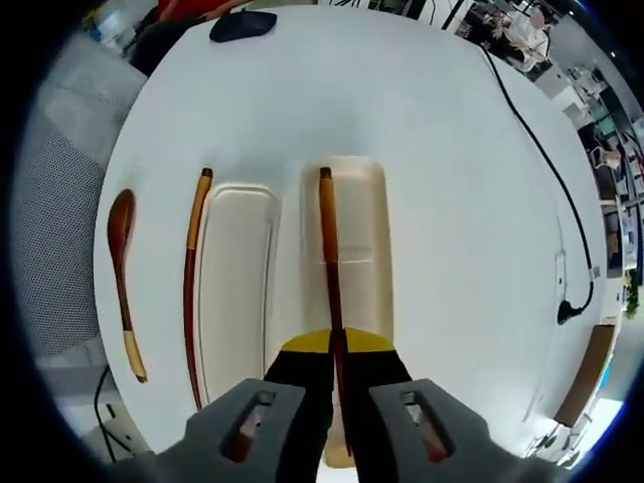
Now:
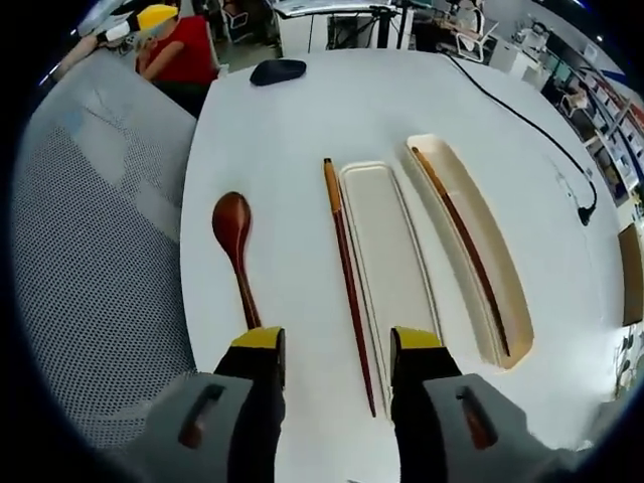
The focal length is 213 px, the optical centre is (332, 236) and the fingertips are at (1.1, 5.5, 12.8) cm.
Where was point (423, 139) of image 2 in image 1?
[350, 159]
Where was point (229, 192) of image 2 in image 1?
[125, 190]
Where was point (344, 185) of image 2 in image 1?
[207, 211]
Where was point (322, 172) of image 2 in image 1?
[196, 186]
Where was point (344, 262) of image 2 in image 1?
[186, 323]
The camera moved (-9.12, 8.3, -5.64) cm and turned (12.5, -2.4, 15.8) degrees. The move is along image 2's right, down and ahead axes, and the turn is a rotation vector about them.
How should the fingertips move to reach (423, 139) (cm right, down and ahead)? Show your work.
In image 1: (350, 159)
Lens distortion: too large to triangulate
Estimated depth ≈ 19.8 cm
Right of the camera ≈ 9.8 cm
Down from the camera ≈ -10.4 cm
Offset = (right, down, depth) − fingertips = (9.8, -10.4, 19.8) − (1.1, 5.5, 12.8) = (8.7, -15.9, 7.0) cm
Is that point where the fingertips would close? no
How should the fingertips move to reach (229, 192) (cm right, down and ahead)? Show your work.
In image 1: (125, 190)
Lens distortion: too large to triangulate
Estimated depth ≈ 19.0 cm
Right of the camera ≈ -10.1 cm
Down from the camera ≈ -4.3 cm
Offset = (right, down, depth) − fingertips = (-10.1, -4.3, 19.0) − (1.1, 5.5, 12.8) = (-11.2, -9.8, 6.2) cm
Is that point where the fingertips would close? no
